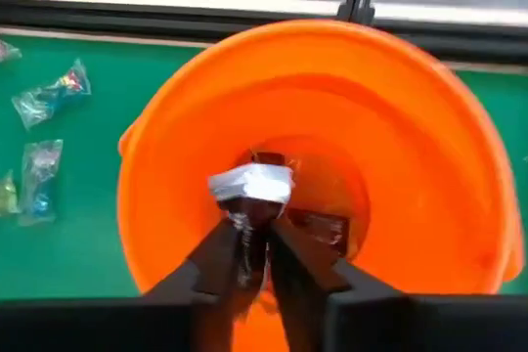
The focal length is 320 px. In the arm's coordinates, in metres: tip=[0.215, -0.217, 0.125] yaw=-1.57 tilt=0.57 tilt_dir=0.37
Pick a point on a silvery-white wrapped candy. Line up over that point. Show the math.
Silvery-white wrapped candy: pixel (249, 183)
Going straight down, the gripper lands at: (258, 229)
Error right in the picture ≈ -0.001 m
Error up in the picture ≈ 0.014 m
Picture right, in the arm's axes = (cos(yaw), sin(yaw)) = (cos(-1.57), sin(-1.57)) = (0.001, -1.000)
Picture up, in the arm's axes = (-sin(yaw), cos(yaw)) = (1.000, 0.001)
Move = error right × picture right + error up × picture up = -0.001 × (0.001, -1.000) + 0.014 × (1.000, 0.001) = (0.014, 0.001) m
Goal = tip + move = (0.215, -0.217) + (0.014, 0.001) = (0.229, -0.216) m
Distance to move = √(0.014² + 0.001²) = 0.014 m
Lined up before the move (within 0.02 m)? 0.014 < 0.02, so yes
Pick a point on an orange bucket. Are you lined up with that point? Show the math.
Orange bucket: pixel (417, 147)
Going straight down, the gripper lands at: (258, 229)
Error right in the picture ≈ 0.067 m
Error up in the picture ≈ 0.036 m
Picture right, in the arm's axes = (cos(yaw), sin(yaw)) = (cos(-1.57), sin(-1.57)) = (0.001, -1.000)
Picture up, in the arm's axes = (-sin(yaw), cos(yaw)) = (1.000, 0.001)
Move = error right × picture right + error up × picture up = 0.067 × (0.001, -1.000) + 0.036 × (1.000, 0.001) = (0.036, -0.067) m
Goal = tip + move = (0.215, -0.217) + (0.036, -0.067) = (0.251, -0.284) m
Distance to move = √(0.036² + (-0.067)²) = 0.076 m
Lined up (within 0.02 m)? 0.076 ≥ 0.02, so no
